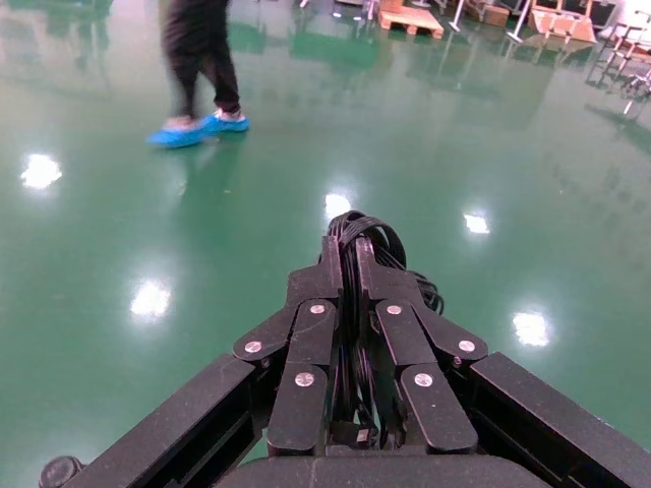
Say how far the point at [437, 196] is from the point at [21, 56]. [m] 2.98 m
Is the point at [96, 181] more than 0.93 m from where the picture was taken? yes
Is the distance from the camera to the point at [437, 196] smaller than the distance from the camera to the point at [62, 323]? no
Please tell me the depth of the point at [21, 56] as seen from the camera. [m] 3.02 m
Tell me the distance between the camera and the point at [280, 59]. [m] 3.98 m
What's the straight distance from the point at [609, 282] over to the point at [96, 181]? [m] 2.66 m
is the point at [243, 236] further away than 0.81 m from cam yes
